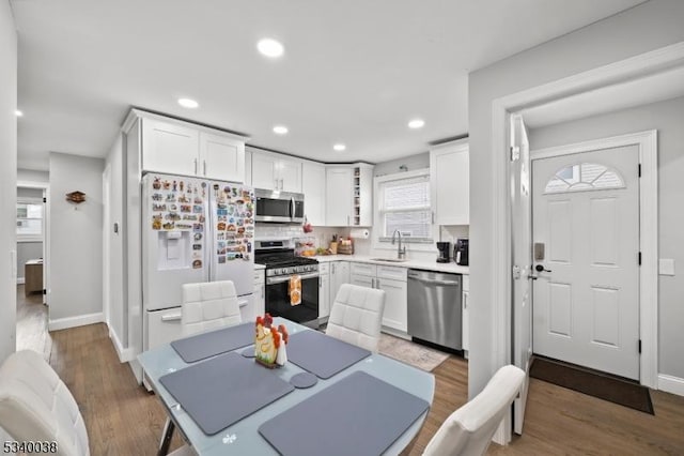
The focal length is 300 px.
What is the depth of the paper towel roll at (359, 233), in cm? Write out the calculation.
Opposite edges: (349, 232), (370, 234)
True size ≈ 33.7 cm
Size in the image = √((370 − 349)² + (234 − 232)²) = 21 px
Depth = focal length × true size / size in the image = 300 × 33.7 / 21 = 481.4 cm
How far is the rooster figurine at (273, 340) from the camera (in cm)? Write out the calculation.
Opposite edges: (268, 313), (267, 366)
True size ≈ 24.8 cm
Size in the image = √((268 − 267)² + (366 − 313)²) = 53 px
Depth = focal length × true size / size in the image = 300 × 24.8 / 53 = 140.4 cm
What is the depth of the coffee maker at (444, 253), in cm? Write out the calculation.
Opposite edges: (443, 241), (443, 263)
True size ≈ 27.8 cm
Size in the image = 263 − 241 = 22 px
Depth = focal length × true size / size in the image = 300 × 27.8 / 22 = 379.1 cm
